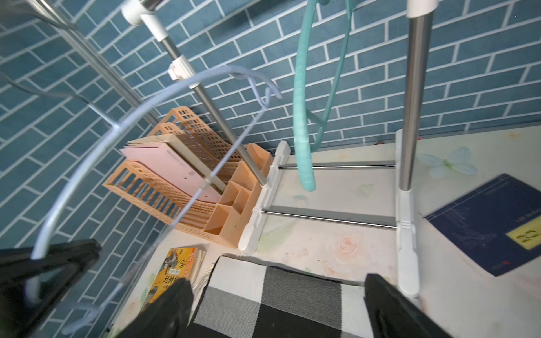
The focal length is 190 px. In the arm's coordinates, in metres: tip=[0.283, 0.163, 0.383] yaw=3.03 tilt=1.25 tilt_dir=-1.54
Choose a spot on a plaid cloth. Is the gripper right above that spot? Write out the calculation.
Plaid cloth: pixel (258, 300)
Spot straight below the gripper: below the picture
Error right in the picture ≈ -0.184 m
Error up in the picture ≈ 0.074 m
Picture right, in the arm's axes = (cos(yaw), sin(yaw)) = (cos(3.03), sin(3.03)) = (-0.994, 0.111)
Picture up, in the arm's axes = (-sin(yaw), cos(yaw)) = (-0.111, -0.994)
Move = error right × picture right + error up × picture up = -0.184 × (-0.994, 0.111) + 0.074 × (-0.111, -0.994) = (0.175, -0.094) m
Target = tip + move = (0.283, 0.163) + (0.175, -0.094) = (0.458, 0.069) m
Length of the move = √(0.175² + (-0.094)²) = 0.199 m
Lined up (within 0.02 m)? 0.199 ≥ 0.02, so no
